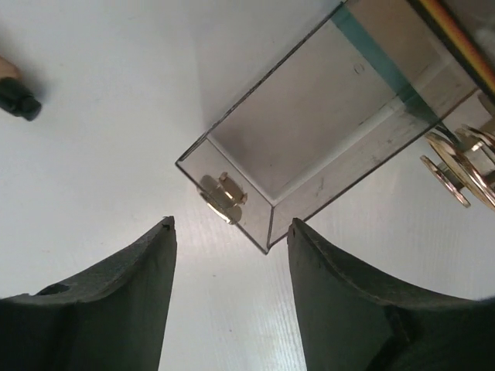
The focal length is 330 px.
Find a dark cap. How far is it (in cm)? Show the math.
Position in the image: (12, 97)
Edge pixels: (9, 112), (24, 86)
Size in the image = √((24 - 9)² + (112 - 86)²) = 30 px
Real size ≈ 2.1 cm
Distance = focal length · real size / size in the image = 330 · 2.1 / 30 = 23.1 cm
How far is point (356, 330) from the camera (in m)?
0.07
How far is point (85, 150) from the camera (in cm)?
27.2
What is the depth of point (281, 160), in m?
0.25
